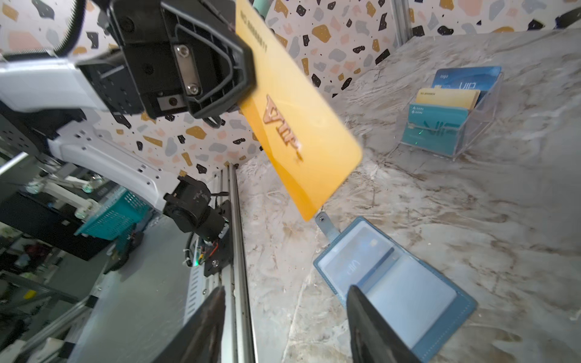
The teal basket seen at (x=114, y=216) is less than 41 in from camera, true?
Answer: yep
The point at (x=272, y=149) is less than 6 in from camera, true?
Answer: yep
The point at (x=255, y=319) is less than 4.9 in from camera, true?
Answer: nope
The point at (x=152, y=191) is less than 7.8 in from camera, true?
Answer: nope
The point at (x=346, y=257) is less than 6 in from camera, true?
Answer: nope
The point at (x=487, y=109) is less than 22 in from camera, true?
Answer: yep
